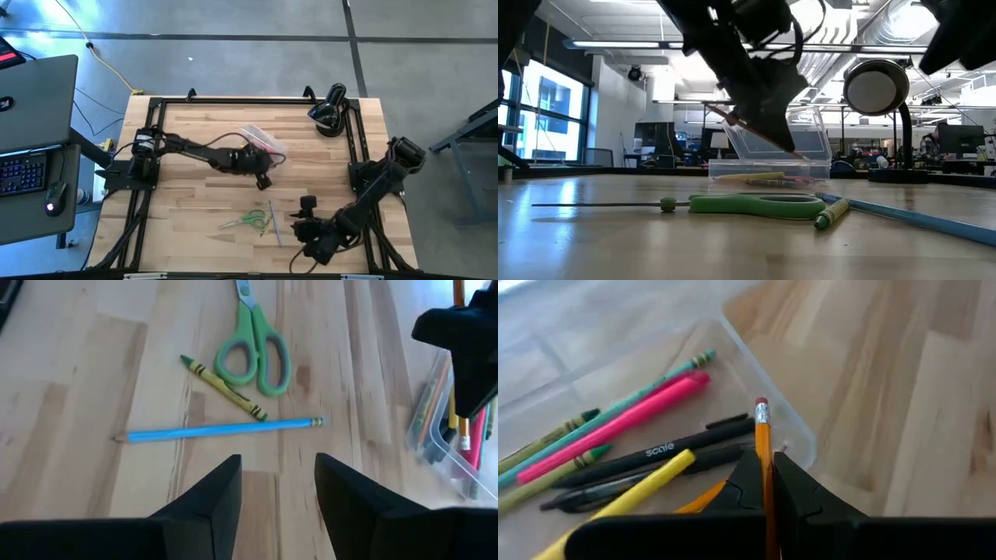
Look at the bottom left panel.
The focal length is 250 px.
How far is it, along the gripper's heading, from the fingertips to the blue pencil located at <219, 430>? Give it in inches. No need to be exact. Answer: Roughly 4 in ahead of the tips.
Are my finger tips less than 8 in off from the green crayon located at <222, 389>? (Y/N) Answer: Y
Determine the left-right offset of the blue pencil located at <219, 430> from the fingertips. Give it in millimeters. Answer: 40 mm to the left to line up with the blue pencil located at <219, 430>.
